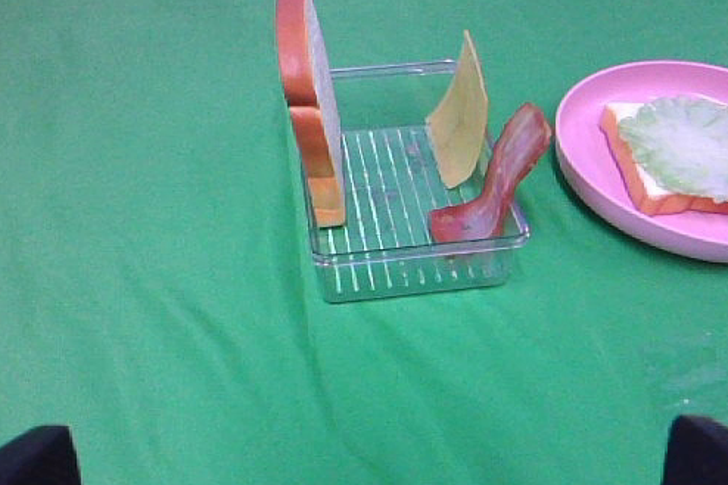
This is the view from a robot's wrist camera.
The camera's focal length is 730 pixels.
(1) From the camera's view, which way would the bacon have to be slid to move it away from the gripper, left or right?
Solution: right
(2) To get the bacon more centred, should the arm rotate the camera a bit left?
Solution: no
